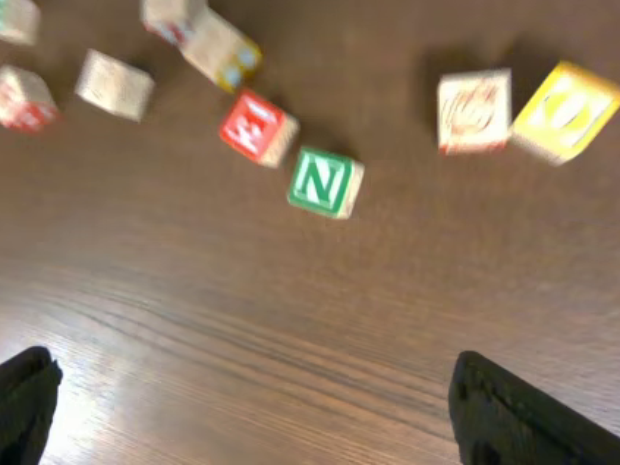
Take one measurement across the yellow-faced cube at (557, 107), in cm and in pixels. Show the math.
Real span ≈ 3.0 cm
Endpoints: (536, 91), (595, 135)
Span in the image = sqrt((595 - 536)^2 + (135 - 91)^2) = 74 px
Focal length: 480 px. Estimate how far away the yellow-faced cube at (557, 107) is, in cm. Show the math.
Distance from the camera = focal length * real span / span in the image = 480 * 3.0 / 74 = 19.5 cm
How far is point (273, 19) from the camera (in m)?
0.292
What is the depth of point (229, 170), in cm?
30.2
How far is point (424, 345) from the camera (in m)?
0.253
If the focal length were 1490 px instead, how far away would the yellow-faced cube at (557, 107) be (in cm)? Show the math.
Distance from the camera = focal length * real span / span in the image = 1490 * 3.0 / 74 = 60.4 cm
